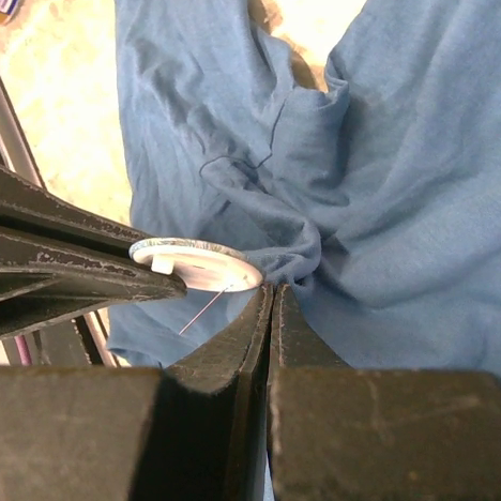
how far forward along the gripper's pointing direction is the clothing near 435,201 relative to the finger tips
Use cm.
4.1 cm
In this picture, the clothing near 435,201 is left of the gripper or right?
right
